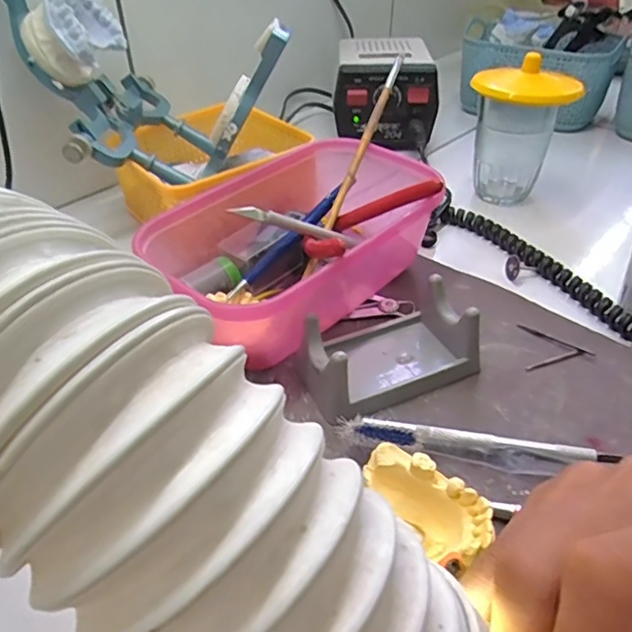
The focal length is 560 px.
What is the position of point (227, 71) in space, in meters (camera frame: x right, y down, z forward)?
(-0.108, -0.298, 0.681)

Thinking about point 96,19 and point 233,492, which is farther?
point 96,19

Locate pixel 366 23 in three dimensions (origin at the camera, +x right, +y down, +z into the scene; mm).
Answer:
(89, -518, 988)

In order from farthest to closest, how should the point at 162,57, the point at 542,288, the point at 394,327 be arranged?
1. the point at 162,57
2. the point at 542,288
3. the point at 394,327

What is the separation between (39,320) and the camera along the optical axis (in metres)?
0.089

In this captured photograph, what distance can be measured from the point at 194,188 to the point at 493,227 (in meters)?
0.229

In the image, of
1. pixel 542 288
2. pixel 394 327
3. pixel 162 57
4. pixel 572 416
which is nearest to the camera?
pixel 572 416

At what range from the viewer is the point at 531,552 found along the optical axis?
142 millimetres

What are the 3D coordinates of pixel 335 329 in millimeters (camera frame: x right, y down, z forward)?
(13, 9, 364)

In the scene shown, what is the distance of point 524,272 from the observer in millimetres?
404

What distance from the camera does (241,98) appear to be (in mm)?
398

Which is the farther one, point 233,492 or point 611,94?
point 611,94

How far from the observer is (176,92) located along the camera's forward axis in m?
0.703

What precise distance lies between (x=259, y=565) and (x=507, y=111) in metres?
0.429

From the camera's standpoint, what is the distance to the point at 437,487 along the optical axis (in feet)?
0.755

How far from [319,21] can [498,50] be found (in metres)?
0.207

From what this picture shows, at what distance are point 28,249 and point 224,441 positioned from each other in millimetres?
49

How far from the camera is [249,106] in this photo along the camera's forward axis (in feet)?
1.306

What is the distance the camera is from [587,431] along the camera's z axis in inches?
11.53

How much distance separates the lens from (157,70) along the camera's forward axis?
685mm

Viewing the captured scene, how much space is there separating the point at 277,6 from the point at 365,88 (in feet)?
0.588

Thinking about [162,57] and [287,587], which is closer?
[287,587]

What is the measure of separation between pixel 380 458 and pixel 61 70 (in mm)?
350
